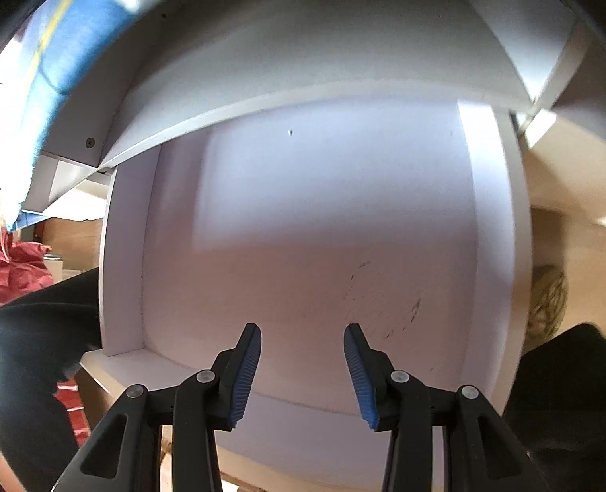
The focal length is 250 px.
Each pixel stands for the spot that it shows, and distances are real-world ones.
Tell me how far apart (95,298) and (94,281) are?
0.129 ft

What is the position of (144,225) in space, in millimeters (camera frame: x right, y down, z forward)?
(-249, -36, 327)

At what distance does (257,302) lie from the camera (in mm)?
253

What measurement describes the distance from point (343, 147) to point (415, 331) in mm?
198

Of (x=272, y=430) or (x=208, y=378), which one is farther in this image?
(x=272, y=430)

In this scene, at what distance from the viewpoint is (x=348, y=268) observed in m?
0.23

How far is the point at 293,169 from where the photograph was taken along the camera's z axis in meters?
0.26

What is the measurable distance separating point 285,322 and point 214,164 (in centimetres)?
22.1

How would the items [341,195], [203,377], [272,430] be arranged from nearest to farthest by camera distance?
[203,377] < [272,430] < [341,195]

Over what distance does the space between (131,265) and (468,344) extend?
439 millimetres

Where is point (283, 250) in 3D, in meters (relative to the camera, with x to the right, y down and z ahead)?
(-0.020, 0.005, 0.251)

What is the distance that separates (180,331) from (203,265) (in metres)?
0.10

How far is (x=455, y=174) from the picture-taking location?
20.1 cm

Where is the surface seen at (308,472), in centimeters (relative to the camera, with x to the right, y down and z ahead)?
(0.4, 16.4, 12.1)

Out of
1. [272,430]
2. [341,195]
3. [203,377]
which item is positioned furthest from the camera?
[341,195]

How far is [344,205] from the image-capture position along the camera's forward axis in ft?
0.77

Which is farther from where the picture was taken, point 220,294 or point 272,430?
point 220,294

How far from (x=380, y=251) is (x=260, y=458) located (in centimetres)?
20.8

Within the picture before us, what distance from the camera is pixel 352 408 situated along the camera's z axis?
20.4cm

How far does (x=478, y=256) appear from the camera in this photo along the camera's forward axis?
0.18 meters

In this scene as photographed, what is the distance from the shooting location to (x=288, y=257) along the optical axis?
248 mm

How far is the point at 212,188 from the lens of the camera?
294 mm

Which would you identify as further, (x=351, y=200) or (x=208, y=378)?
(x=351, y=200)
